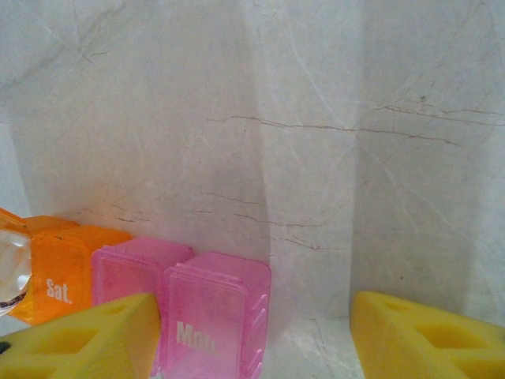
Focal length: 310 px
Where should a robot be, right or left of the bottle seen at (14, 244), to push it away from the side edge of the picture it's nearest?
left
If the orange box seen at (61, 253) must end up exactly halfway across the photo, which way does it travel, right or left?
right
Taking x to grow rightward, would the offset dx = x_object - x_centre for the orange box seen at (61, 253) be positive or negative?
negative
